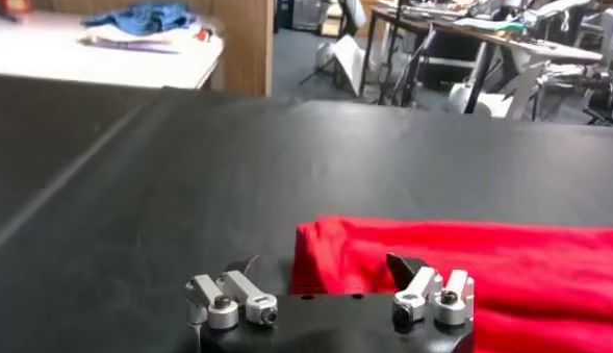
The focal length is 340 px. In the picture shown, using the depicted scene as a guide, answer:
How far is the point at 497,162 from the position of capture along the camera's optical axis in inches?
17.66

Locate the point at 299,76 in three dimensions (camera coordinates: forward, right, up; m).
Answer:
(3.507, -0.072, 1.017)

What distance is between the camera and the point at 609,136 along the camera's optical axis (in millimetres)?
577

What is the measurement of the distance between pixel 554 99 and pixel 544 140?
127.77 inches

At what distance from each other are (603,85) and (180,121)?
5.612ft

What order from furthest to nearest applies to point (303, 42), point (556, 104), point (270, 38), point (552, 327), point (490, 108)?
point (303, 42), point (556, 104), point (490, 108), point (270, 38), point (552, 327)

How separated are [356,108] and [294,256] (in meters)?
0.356

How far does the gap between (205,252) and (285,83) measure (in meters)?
3.163

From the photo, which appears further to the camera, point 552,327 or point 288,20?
point 288,20

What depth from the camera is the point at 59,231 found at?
259 millimetres

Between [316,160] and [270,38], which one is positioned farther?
[270,38]

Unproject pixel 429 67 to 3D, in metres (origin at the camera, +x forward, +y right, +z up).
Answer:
(3.701, 1.336, 1.185)

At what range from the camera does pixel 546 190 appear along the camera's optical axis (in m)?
0.400

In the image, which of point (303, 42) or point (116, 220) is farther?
point (303, 42)

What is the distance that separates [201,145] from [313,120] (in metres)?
0.171

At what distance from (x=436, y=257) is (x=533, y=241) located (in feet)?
0.295

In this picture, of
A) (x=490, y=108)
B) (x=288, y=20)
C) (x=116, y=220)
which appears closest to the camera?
(x=116, y=220)

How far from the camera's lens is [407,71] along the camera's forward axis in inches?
85.93

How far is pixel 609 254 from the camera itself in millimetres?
279

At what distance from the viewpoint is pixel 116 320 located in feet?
0.660

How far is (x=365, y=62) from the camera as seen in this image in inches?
125.66

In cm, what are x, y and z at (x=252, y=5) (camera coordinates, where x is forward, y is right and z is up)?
(92.8, -14.5, 46.0)

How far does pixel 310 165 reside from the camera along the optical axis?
389 millimetres
